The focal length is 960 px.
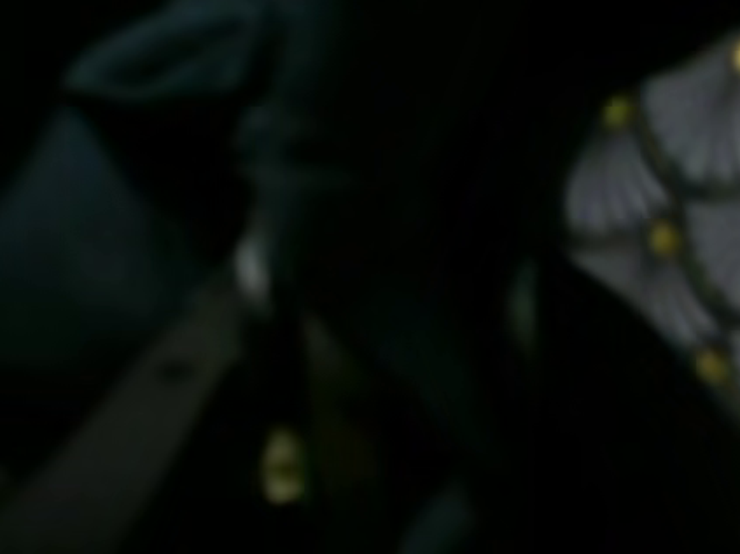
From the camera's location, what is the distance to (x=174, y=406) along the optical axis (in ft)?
0.272

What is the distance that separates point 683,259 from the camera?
0.194m

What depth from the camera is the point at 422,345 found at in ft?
0.330

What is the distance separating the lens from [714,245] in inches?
7.58

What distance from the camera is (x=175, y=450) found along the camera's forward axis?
7.6 cm

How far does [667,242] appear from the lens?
194 mm

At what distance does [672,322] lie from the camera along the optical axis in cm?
19.6
